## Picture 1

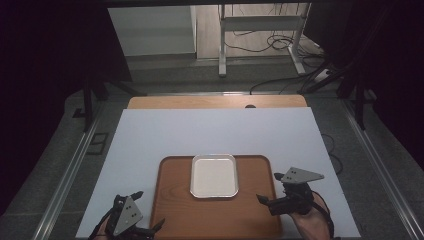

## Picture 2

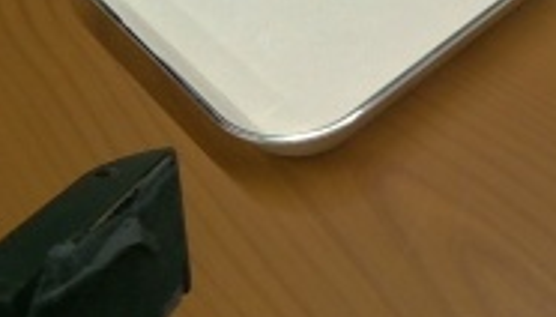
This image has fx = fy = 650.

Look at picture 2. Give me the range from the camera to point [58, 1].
0.289m
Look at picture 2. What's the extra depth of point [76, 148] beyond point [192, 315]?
0.047m
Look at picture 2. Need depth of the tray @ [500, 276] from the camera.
0.175m
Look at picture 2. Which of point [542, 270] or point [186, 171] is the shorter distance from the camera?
point [542, 270]
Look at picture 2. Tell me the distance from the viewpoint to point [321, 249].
0.194m
